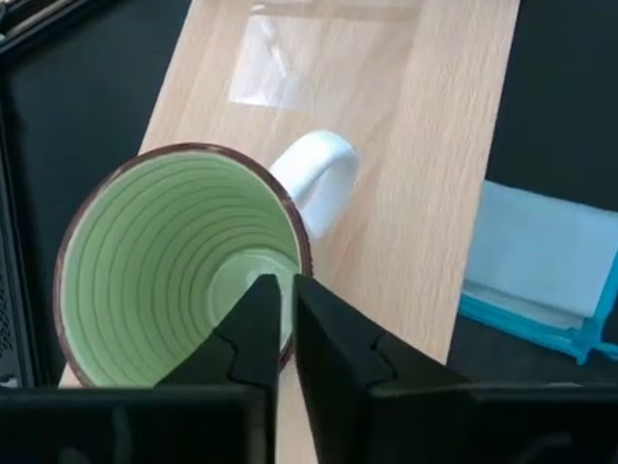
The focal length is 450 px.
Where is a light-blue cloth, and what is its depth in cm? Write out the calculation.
Location: (552, 243)
Edge pixels: (538, 342), (571, 202)
Apparent size = sqrt((571 - 538)^2 + (342 - 202)^2) = 144 px
Real size ≈ 10.1 cm
Distance = focal length * real size / apparent size = 450 * 10.1 / 144 = 31.6 cm
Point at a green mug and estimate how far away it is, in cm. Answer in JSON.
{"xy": [196, 221], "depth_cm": 17.1}
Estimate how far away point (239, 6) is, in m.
0.296
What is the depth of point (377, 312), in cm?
21.8
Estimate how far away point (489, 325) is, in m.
0.322
